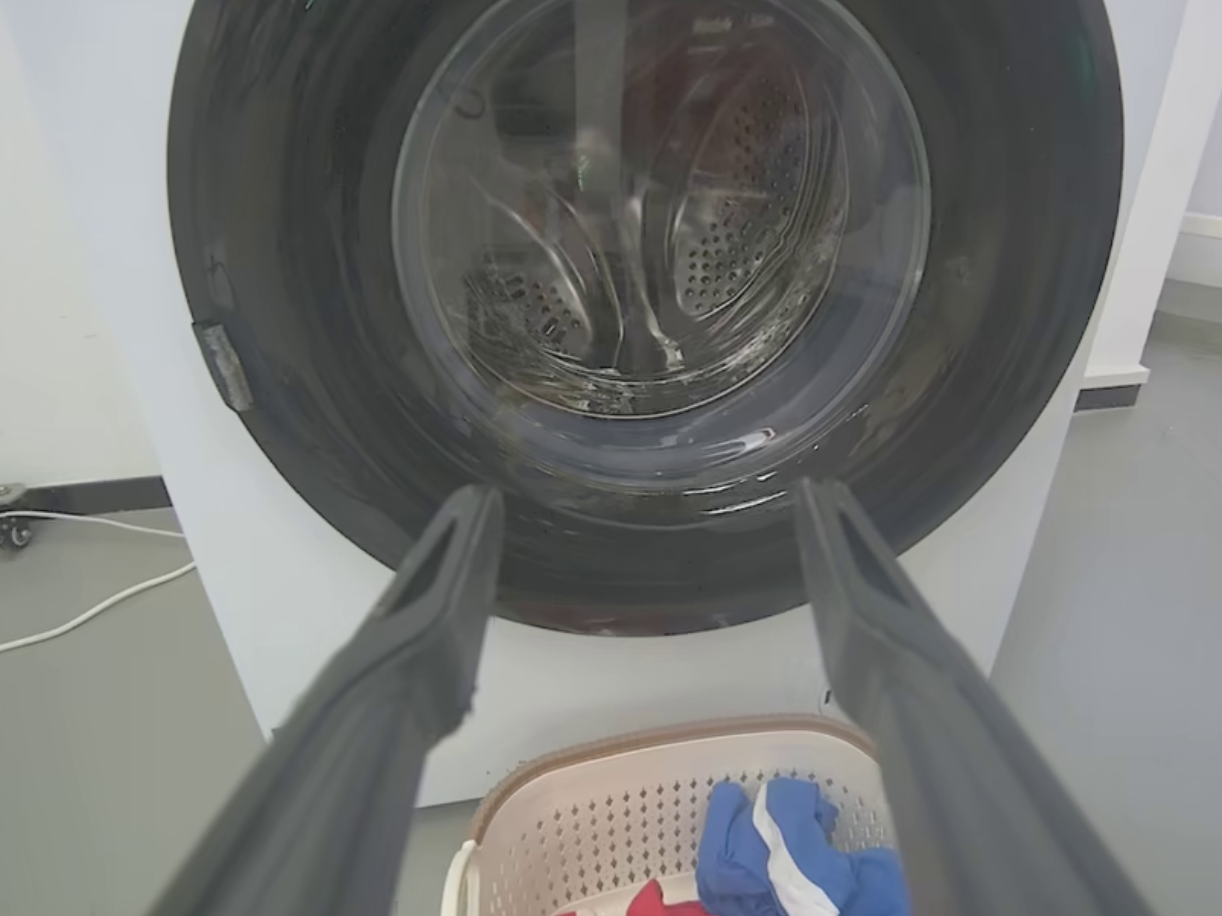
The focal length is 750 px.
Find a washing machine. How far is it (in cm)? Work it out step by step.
Position in the image: (597, 218)
Edges: (127, 365), (1078, 365)
Size in pixels = 1078 - 127 = 951 px
Real size ≈ 54.0 cm
Distance from the camera = focal length · real size / size in pixels = 750 · 54.0 / 951 = 42.6 cm
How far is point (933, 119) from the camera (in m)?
0.388
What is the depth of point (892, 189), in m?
0.426
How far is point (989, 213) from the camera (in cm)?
40.9
